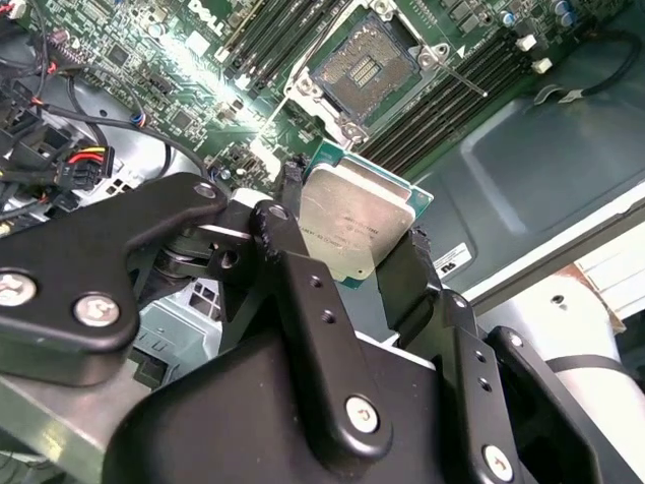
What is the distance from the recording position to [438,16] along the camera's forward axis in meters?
0.261

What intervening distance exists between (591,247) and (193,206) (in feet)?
0.583

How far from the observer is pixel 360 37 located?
0.874 feet

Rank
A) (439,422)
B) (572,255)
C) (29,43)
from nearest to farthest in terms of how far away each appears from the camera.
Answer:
(439,422) → (572,255) → (29,43)

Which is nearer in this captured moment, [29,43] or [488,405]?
[488,405]

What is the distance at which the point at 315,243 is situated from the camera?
0.152m

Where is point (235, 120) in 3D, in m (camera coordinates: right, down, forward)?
(-0.067, -0.092, 0.305)

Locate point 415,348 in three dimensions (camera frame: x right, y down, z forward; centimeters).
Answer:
(2.7, 3.0, 11.4)

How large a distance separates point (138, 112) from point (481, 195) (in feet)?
0.809

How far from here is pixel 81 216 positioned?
0.251ft

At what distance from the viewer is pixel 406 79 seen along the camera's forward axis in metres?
0.283

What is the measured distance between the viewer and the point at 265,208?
0.113 m

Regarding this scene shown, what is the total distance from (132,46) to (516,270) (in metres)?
0.282

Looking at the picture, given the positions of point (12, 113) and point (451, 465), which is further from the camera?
point (12, 113)

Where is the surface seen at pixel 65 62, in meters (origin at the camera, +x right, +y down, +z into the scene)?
(-0.180, -0.126, 0.278)

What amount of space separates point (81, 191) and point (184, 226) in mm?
261

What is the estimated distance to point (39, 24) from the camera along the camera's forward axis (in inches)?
10.48

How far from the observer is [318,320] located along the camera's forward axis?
0.252 feet

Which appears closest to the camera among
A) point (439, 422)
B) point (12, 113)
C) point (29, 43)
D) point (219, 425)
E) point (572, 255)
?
point (219, 425)

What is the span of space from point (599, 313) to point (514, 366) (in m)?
0.356

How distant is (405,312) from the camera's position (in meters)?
0.134

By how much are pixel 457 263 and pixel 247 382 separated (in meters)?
0.193
